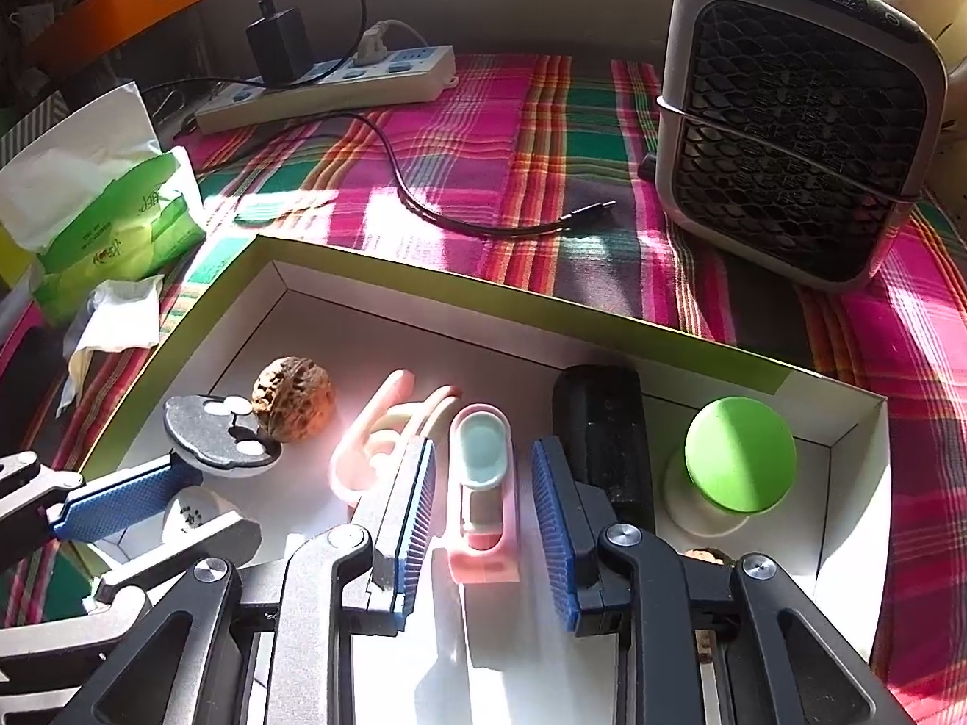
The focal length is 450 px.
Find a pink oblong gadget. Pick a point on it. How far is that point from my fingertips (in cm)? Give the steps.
Where the fingertips would meet: pixel (482, 461), depth: about 12.9 cm
Pink oblong gadget: pixel (480, 538), depth: about 10.6 cm
Forward = object depth - fingertip depth = 10.6 - 12.9 = -2.3 cm
Right of the fingertips: about -0.1 cm
Down from the fingertips: about 1.4 cm
Straight-line distance = sqrt(forward^2 + right^2 + down^2) = sqrt((-2.3)^2 + (-0.1)^2 + 1.4^2) = 2.7 cm
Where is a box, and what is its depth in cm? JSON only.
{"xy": [480, 700], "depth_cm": 9.5}
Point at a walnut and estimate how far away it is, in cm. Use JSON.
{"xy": [292, 399], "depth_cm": 13.7}
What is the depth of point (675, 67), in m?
0.141
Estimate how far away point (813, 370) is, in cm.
14.4
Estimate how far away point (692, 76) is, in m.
0.135
